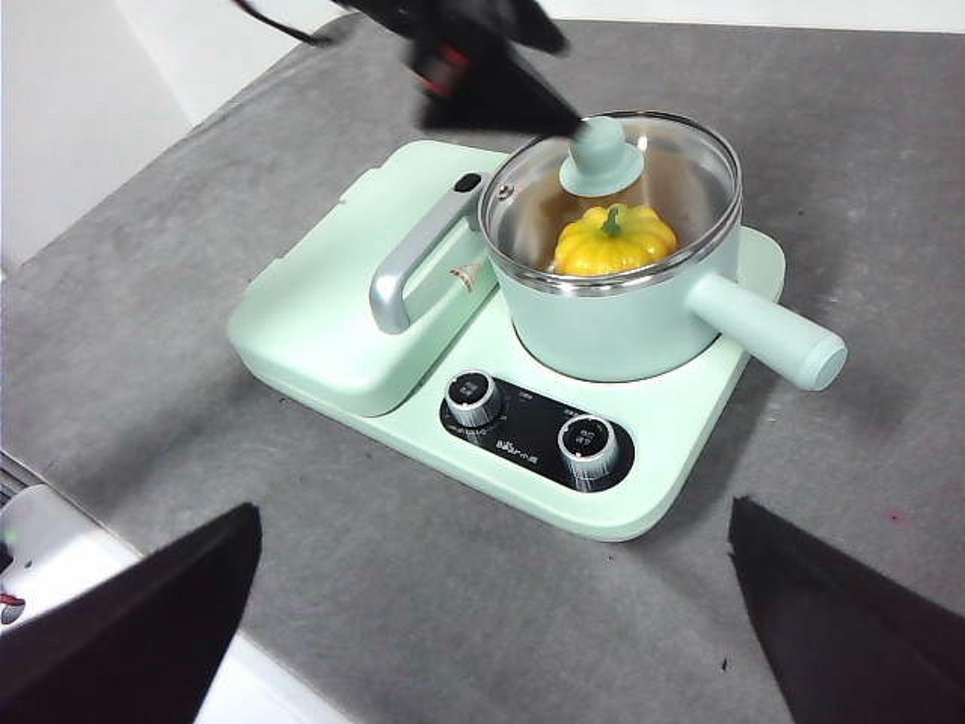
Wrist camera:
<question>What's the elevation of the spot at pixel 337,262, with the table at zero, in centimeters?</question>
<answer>8.7 cm</answer>
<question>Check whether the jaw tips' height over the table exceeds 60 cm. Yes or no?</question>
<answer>no</answer>
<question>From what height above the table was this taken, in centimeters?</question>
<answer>40.2 cm</answer>
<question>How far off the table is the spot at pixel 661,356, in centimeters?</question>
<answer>7.4 cm</answer>
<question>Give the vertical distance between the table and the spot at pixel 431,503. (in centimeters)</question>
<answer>0.0 cm</answer>
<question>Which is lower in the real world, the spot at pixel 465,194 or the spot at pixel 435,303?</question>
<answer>the spot at pixel 435,303</answer>
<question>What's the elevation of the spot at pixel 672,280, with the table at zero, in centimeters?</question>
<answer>13.2 cm</answer>
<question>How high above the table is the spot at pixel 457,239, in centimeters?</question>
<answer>10.1 cm</answer>
